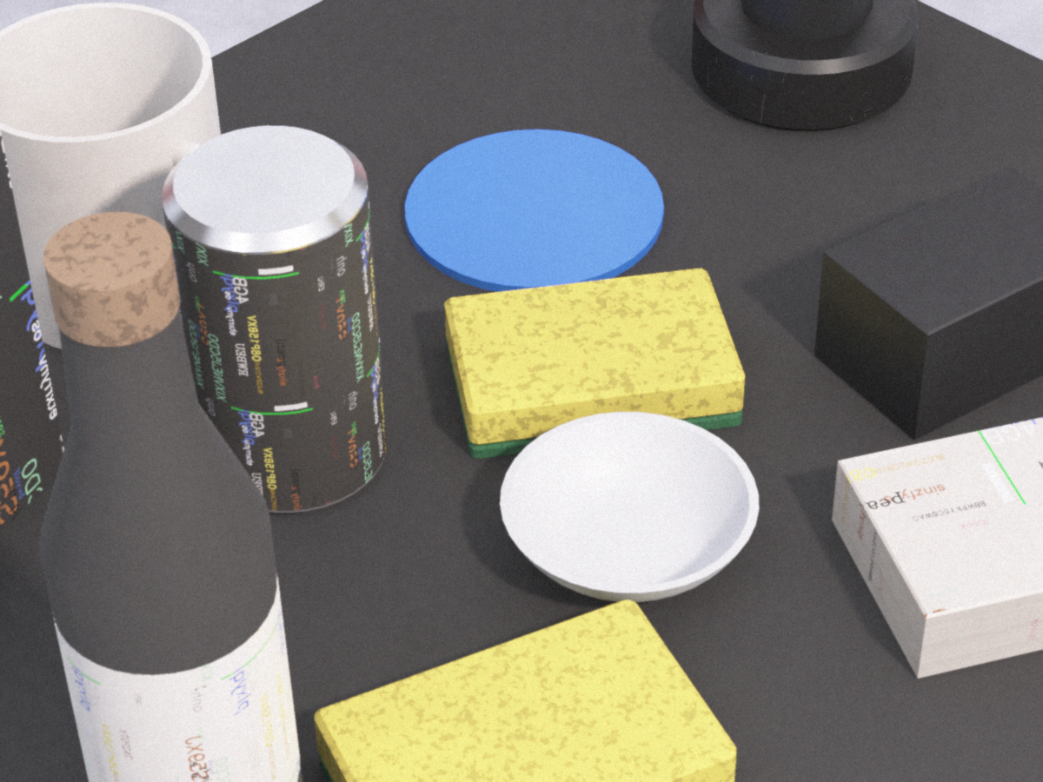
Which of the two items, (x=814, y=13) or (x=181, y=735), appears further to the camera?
(x=814, y=13)

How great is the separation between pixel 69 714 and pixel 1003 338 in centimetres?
34.6

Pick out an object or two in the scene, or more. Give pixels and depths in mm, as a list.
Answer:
- box (939,304): 820 mm
- bottle (156,535): 591 mm

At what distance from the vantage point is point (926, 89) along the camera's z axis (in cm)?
100.5

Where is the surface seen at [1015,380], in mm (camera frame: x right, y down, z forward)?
(178, -4, 858)

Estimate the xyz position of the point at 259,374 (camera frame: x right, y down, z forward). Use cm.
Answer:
(-8.5, -0.6, 77.3)

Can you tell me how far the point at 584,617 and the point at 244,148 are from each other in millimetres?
188

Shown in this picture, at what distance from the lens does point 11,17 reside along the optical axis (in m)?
2.512

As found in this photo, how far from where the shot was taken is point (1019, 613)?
0.752m

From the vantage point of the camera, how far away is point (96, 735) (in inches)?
25.22

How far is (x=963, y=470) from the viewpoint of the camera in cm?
78.8

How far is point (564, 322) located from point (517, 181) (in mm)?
116

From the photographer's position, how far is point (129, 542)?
0.591 metres

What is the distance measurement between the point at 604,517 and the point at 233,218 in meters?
0.167

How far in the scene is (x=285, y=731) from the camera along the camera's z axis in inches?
26.05

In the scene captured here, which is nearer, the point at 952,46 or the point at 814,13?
the point at 814,13

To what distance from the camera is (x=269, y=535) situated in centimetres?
62.0

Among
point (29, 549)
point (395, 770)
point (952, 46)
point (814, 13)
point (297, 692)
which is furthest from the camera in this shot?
point (952, 46)
